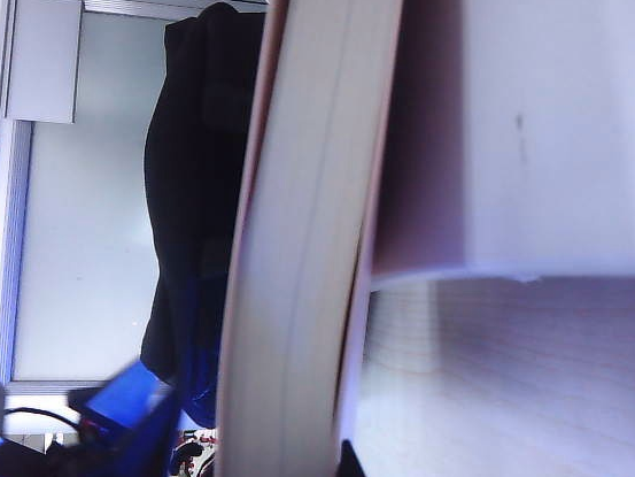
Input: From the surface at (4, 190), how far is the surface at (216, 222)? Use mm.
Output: 560 mm
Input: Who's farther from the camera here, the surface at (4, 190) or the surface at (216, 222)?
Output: the surface at (4, 190)
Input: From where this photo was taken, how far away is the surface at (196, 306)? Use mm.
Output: 294 mm
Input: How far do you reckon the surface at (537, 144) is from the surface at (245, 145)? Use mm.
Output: 242 mm
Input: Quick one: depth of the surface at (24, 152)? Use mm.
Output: 750 mm
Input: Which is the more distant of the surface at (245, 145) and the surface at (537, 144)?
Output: the surface at (245, 145)
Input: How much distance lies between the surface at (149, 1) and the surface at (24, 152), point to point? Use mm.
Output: 280 mm
